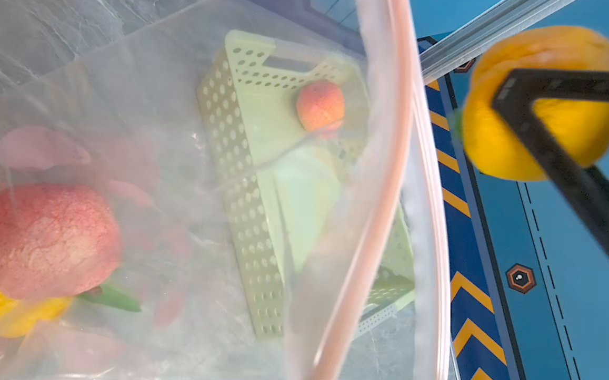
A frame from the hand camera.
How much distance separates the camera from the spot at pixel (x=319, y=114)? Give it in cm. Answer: about 40.7 centimeters
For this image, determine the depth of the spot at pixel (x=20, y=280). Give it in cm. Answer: about 19.2 centimeters
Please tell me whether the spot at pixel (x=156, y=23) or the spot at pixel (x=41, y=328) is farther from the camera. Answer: the spot at pixel (x=156, y=23)
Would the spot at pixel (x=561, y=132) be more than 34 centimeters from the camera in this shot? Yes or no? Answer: no
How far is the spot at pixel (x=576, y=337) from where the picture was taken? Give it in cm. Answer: about 54.5 centimeters
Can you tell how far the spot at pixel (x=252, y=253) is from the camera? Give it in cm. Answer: about 36.3 centimeters
